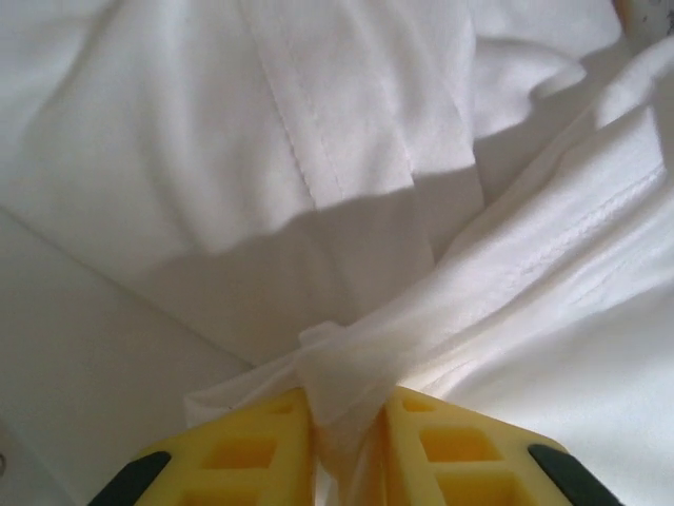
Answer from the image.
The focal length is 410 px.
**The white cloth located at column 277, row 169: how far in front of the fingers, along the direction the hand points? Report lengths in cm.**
Roughly 4.2 cm.

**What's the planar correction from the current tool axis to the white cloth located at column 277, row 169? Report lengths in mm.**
Move the gripper 19 mm left and 44 mm up.

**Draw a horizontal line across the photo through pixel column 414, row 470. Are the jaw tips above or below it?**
In the photo, the jaw tips are above pixel column 414, row 470.

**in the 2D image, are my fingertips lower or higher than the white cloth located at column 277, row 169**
In the 2D image, the fingertips appear lower than the white cloth located at column 277, row 169.

